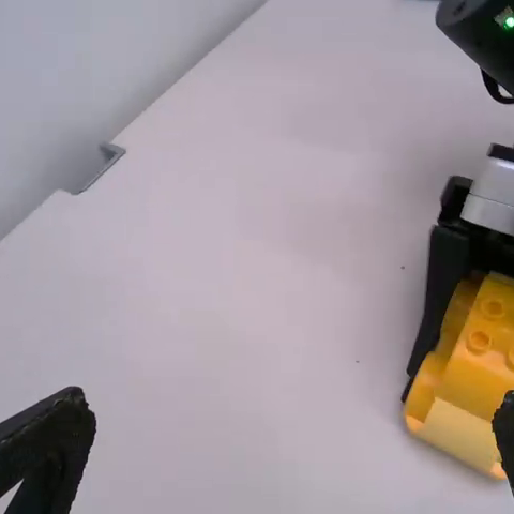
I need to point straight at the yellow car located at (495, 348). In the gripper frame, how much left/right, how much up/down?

The in-plane displacement from the gripper axis to the yellow car located at (495, 348) amounts to 0.092 m to the right and 0.045 m down.

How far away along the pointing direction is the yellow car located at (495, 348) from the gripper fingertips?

Along the tool axis, the yellow car located at (495, 348) sits beyond the tool tip by 0.080 m.

